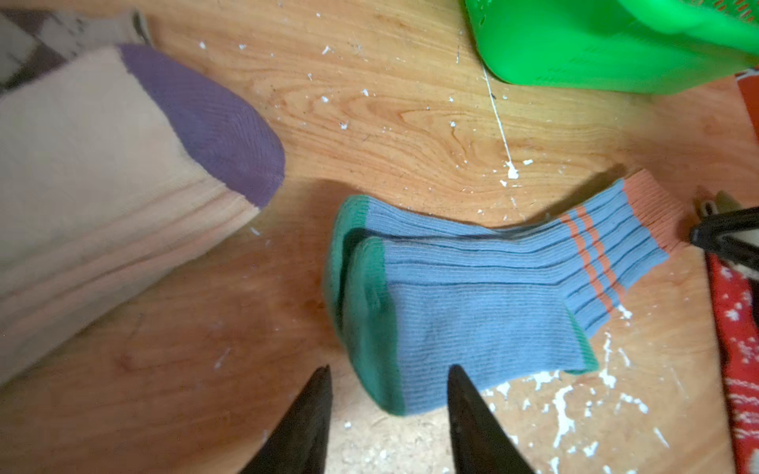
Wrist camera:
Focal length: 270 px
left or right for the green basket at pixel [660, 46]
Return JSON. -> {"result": "right"}
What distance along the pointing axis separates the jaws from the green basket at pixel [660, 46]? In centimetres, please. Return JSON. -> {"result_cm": 14.4}
